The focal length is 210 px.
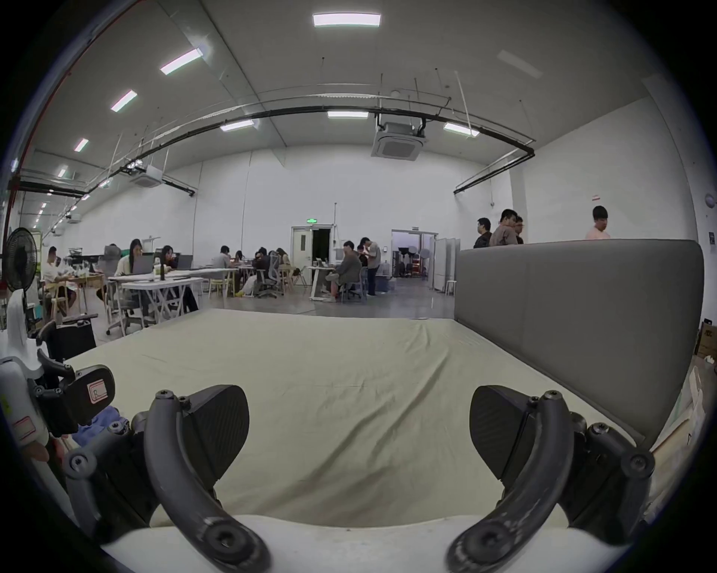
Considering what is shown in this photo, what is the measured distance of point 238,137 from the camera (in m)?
5.426

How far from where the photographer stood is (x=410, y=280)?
8.215m

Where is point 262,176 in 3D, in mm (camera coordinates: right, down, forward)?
(-3581, -4109, 6714)

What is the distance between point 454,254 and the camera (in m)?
6.240

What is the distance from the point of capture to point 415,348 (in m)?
0.942

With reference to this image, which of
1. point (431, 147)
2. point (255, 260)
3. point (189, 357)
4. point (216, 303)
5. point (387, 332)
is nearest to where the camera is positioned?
point (189, 357)

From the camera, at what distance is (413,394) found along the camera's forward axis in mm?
571

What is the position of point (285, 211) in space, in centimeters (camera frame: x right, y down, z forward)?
(-260.4, -267.0, 696.1)

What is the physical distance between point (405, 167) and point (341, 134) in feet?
8.557

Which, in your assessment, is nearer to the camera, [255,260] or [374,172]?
[255,260]

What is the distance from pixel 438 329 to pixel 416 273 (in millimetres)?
7273

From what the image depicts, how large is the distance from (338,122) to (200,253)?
701.2 cm

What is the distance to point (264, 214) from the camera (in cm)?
691.6

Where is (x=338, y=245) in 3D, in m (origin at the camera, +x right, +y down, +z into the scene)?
(-0.702, -1.437, 7.223)

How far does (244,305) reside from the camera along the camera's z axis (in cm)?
376.3

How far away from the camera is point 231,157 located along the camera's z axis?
6481 mm

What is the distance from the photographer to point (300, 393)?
1.864 feet

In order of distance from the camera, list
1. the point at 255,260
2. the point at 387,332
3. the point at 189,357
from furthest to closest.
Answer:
1. the point at 255,260
2. the point at 387,332
3. the point at 189,357

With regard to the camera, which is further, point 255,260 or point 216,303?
point 255,260

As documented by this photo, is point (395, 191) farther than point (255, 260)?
Yes

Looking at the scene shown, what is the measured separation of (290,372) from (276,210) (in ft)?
24.455

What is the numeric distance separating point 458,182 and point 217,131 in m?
8.951

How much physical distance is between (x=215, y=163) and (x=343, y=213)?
5.949 metres
